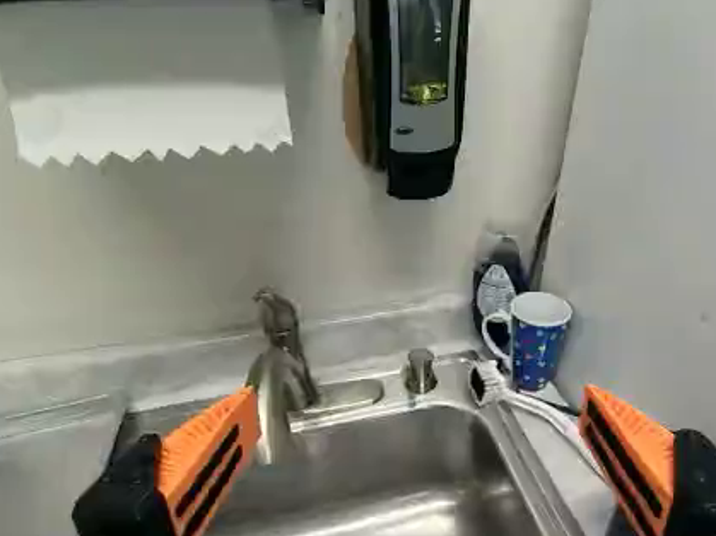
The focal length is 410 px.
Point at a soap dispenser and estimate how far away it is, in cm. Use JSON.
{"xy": [424, 36], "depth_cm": 41.7}
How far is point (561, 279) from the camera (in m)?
0.624
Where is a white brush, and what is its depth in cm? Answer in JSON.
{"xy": [489, 383], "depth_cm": 61.2}
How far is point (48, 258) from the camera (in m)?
0.523
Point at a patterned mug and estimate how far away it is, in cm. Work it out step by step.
Pixel: (539, 340)
Edge pixels: (512, 301), (556, 366)
Size in pixels = √((556 - 512)² + (366 - 301)²) = 78 px
Physical size ≈ 12.0 cm
Distance from the camera = focal length · physical size / size in pixels = 410 · 12.0 / 78 = 63.1 cm
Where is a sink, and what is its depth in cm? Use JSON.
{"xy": [368, 524], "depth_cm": 67.5}
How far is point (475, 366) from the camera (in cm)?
63.6
